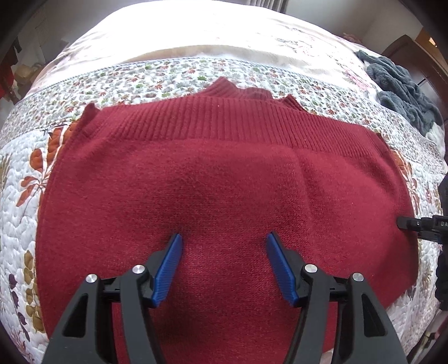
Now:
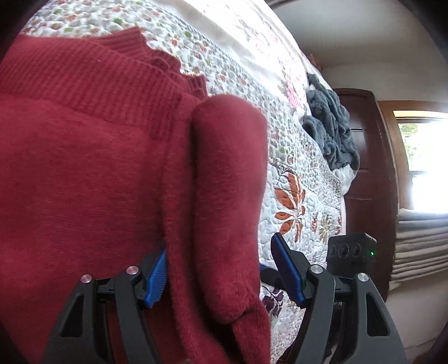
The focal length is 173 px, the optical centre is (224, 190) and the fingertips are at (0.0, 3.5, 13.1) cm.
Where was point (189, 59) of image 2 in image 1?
[271, 87]
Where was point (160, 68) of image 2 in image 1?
[262, 100]
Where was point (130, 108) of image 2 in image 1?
[263, 132]
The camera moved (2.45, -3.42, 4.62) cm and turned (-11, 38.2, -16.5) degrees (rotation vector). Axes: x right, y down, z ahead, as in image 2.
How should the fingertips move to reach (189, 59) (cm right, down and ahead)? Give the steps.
Same point in image 1: (271, 87)
Lens distortion: too large to triangulate
Estimated depth ≈ 17.9 cm
Right of the camera ≈ -4.7 cm
Down from the camera ≈ -17.6 cm
Offset = (right, down, depth) − fingertips = (-4.7, -17.6, 17.9) − (0.0, 3.5, 13.1) = (-4.7, -21.1, 4.8) cm
Would the fingertips close on that exact spot? no
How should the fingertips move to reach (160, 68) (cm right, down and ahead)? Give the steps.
Same point in image 1: (262, 100)
Lens distortion: too large to triangulate
Estimated depth ≈ 13.1 cm
Right of the camera ≈ -6.3 cm
Down from the camera ≈ -12.1 cm
Offset = (right, down, depth) − fingertips = (-6.3, -12.1, 13.1) − (0.0, 3.5, 13.1) = (-6.3, -15.6, 0.0) cm
Would the fingertips close on that exact spot? no
